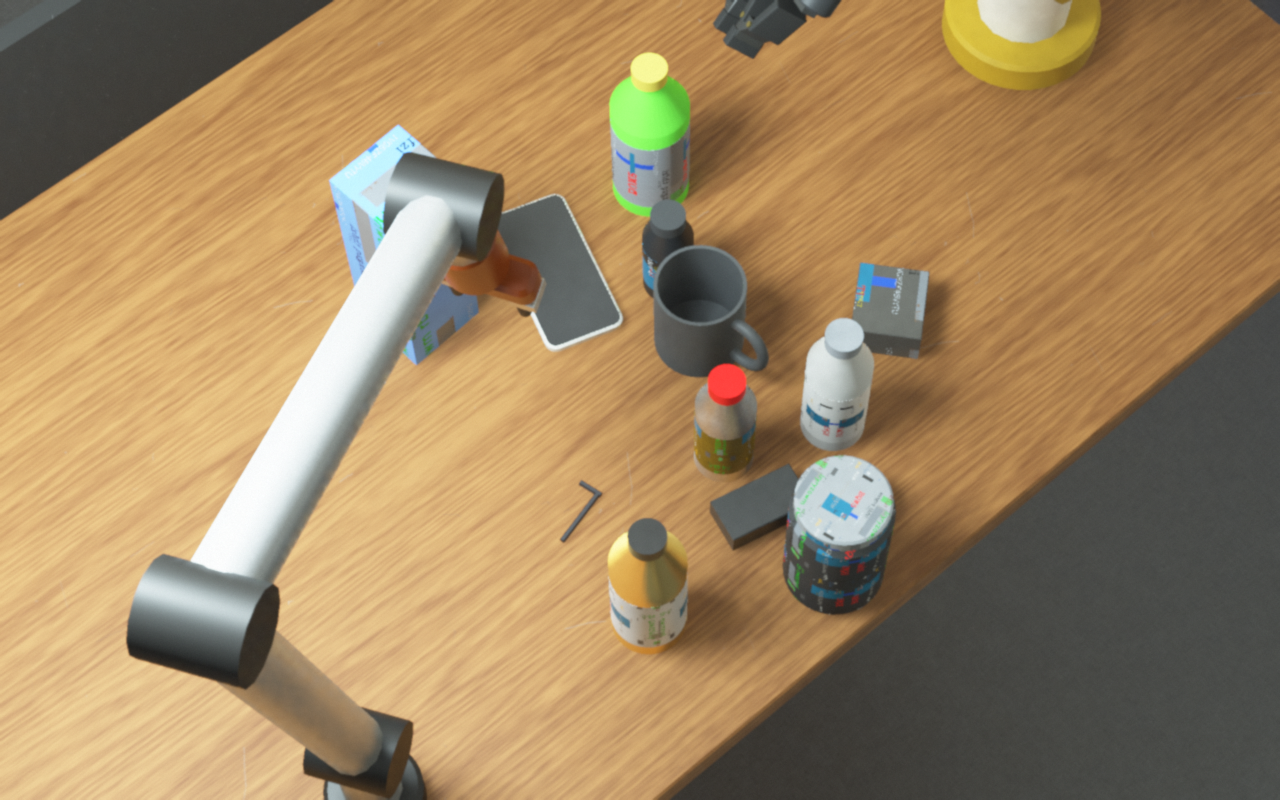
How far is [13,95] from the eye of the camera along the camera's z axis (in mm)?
1926

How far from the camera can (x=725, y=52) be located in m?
2.109

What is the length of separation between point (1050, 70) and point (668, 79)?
0.374 metres

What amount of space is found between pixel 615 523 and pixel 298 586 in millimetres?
263

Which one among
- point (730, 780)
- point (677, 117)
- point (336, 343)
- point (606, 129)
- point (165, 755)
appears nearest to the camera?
point (336, 343)

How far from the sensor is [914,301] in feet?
6.374

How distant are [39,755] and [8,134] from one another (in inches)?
20.94

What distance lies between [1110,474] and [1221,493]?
0.457 feet

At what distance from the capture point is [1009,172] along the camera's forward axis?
2044 millimetres

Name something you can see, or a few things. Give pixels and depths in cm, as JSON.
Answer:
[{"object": "phone", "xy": [565, 271], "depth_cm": 199.2}, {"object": "bottle", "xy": [725, 425], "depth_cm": 182.0}]

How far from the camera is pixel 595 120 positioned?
2075 mm

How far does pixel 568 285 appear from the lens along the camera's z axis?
1985 mm

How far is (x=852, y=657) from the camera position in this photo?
110.03 inches

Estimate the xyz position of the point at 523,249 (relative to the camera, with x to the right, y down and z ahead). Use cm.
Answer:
(-10.1, -13.1, 200.3)

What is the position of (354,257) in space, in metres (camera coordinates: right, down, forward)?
(-0.234, -0.117, 1.883)

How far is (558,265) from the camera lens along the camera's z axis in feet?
6.544

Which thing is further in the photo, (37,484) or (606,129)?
(606,129)

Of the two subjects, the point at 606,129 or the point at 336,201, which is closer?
the point at 336,201
